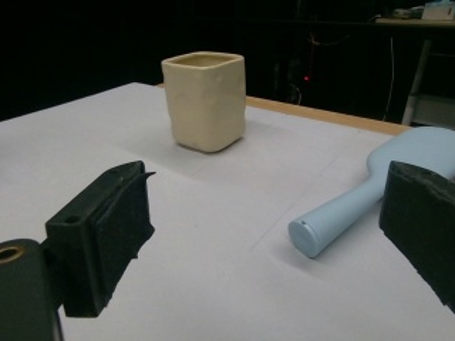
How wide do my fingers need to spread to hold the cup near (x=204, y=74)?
3.8 in

